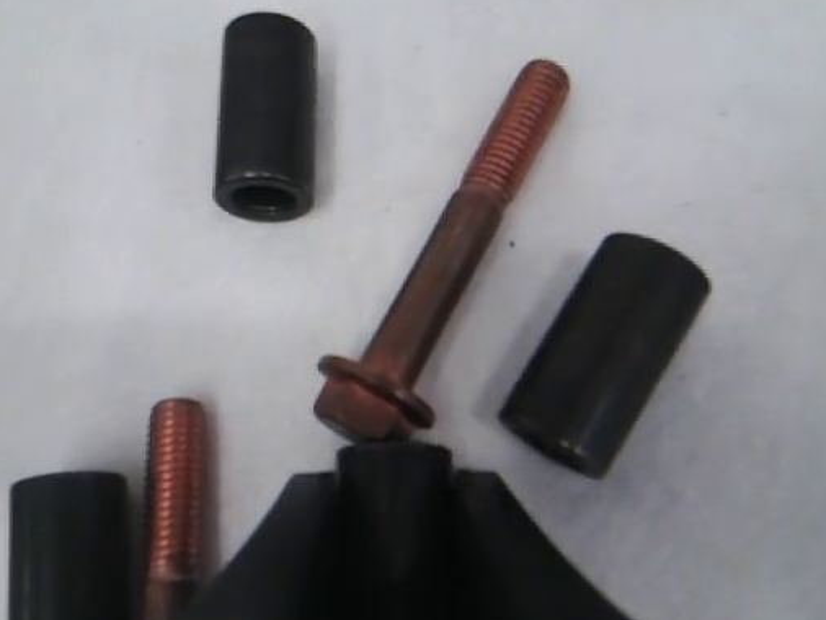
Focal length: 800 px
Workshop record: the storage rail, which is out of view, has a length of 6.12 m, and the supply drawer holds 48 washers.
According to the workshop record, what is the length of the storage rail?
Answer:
6.12 m
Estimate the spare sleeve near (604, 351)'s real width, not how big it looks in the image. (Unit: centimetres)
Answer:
1.6
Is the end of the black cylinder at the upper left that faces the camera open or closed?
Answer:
Open
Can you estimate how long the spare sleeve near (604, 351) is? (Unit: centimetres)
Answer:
3.4
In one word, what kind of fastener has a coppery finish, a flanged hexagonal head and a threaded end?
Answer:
Bolt
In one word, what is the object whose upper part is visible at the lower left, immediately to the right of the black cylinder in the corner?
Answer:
Bolt
